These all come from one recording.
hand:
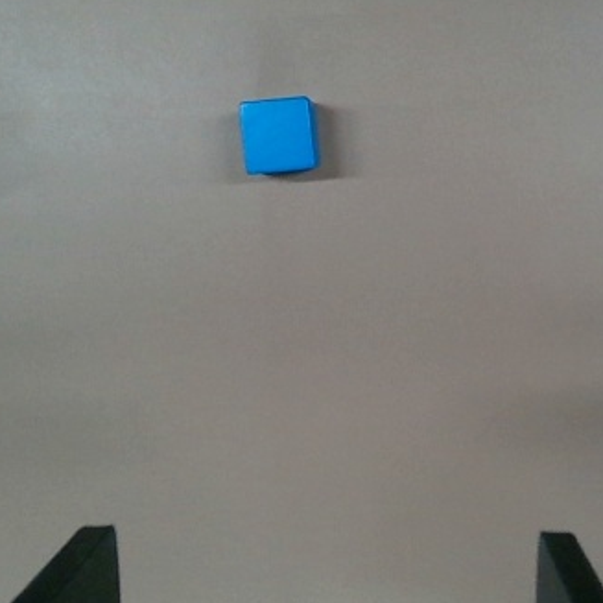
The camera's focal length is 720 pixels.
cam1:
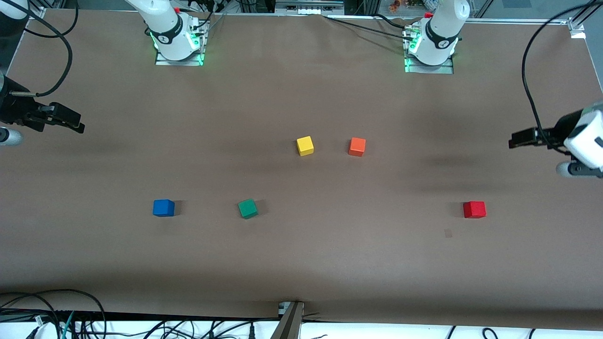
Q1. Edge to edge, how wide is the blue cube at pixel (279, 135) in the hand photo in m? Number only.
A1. 0.054

